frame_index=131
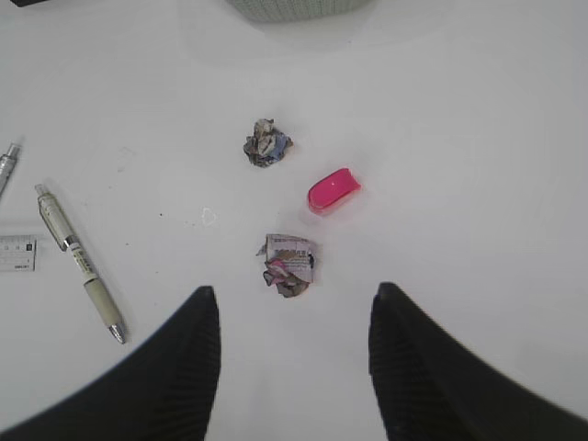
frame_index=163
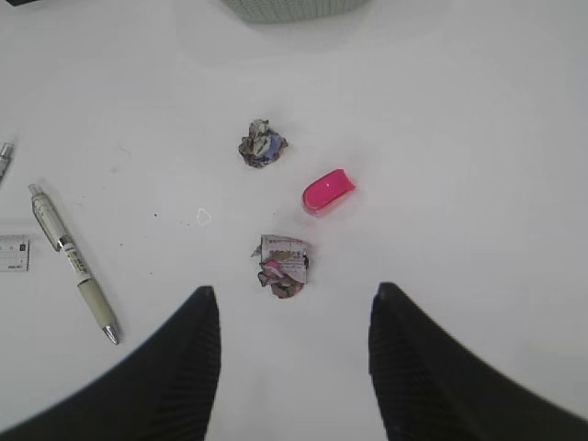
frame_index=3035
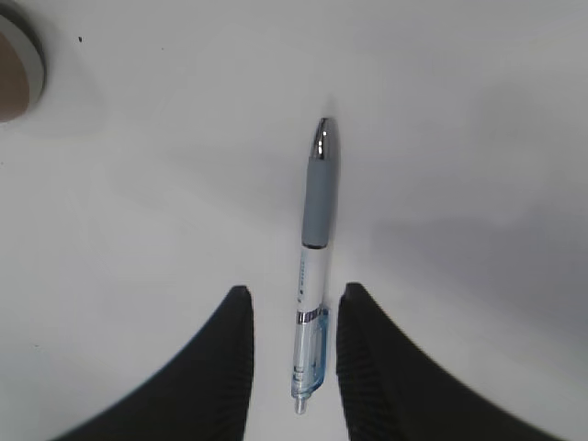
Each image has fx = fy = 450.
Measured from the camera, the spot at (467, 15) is 16.1cm away.
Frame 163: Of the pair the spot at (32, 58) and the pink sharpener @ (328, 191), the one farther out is the spot at (32, 58).
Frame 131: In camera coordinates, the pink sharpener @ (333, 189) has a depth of 31.2cm.
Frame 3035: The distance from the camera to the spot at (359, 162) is 18.8cm.
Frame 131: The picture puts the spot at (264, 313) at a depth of 34.2cm.
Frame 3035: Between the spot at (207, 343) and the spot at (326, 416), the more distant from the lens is the spot at (326, 416).
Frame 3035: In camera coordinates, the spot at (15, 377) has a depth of 30.3cm.
